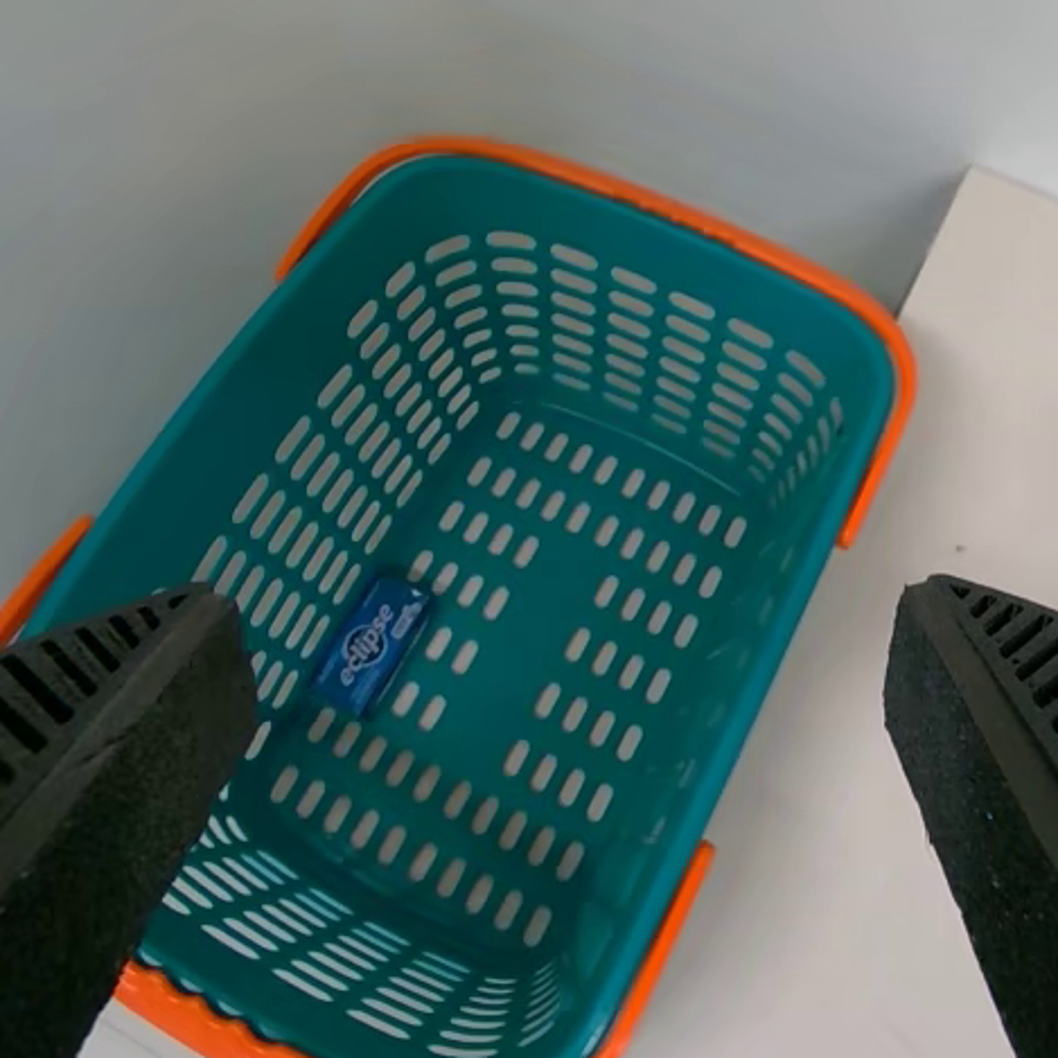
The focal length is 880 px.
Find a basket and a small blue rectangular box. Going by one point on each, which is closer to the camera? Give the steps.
Basket: pixel (529, 389), depth: about 57.3 cm
Small blue rectangular box: pixel (384, 626), depth: about 50.5 cm
Depths: 50.5 < 57.3
Answer: small blue rectangular box
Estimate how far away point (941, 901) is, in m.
0.35
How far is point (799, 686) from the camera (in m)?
0.38
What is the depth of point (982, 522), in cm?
41.3
